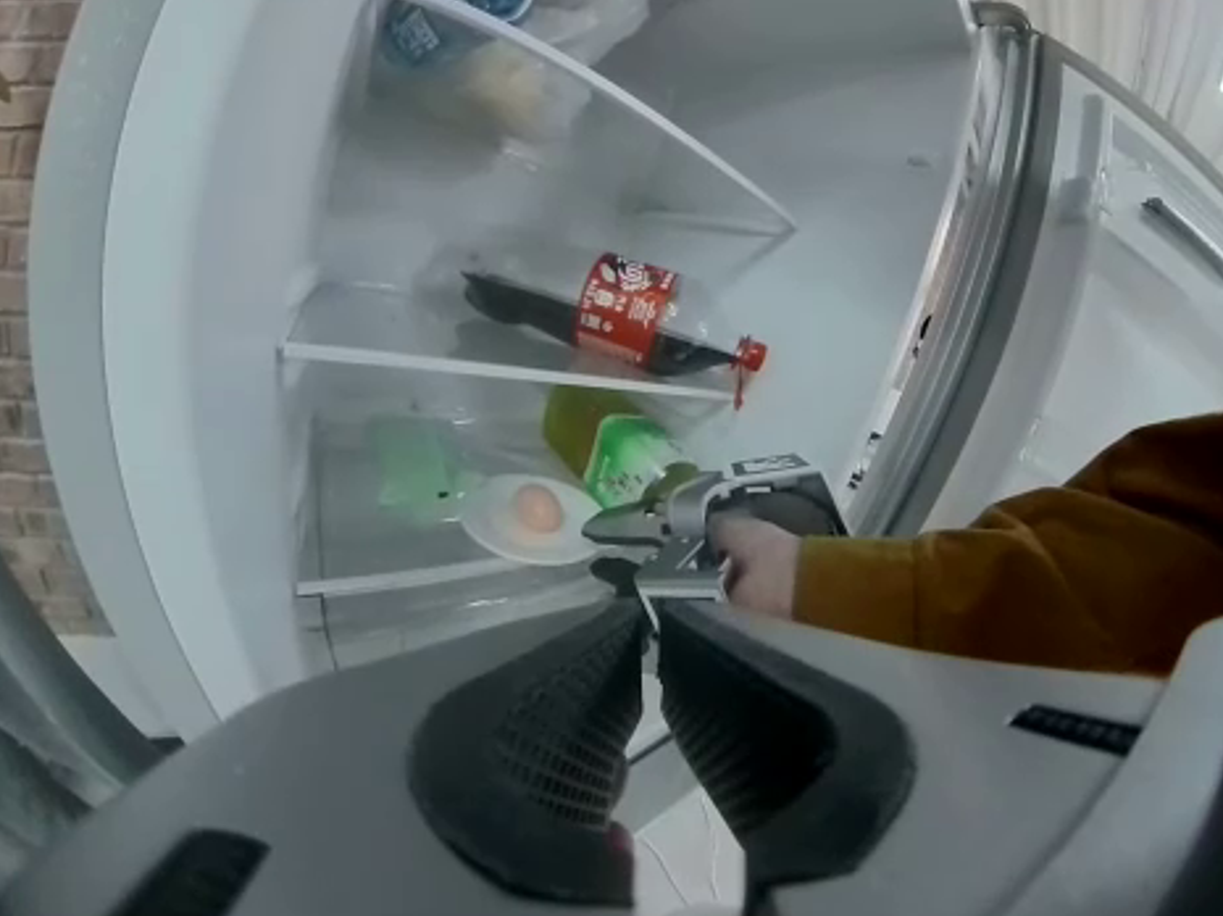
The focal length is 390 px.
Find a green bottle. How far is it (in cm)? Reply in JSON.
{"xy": [603, 438], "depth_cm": 44.8}
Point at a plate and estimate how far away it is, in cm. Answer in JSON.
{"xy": [487, 509], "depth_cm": 36.5}
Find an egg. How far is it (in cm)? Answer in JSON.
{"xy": [540, 514], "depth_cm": 36.5}
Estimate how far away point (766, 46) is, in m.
0.360
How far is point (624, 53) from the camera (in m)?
0.429
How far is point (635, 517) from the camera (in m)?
0.290
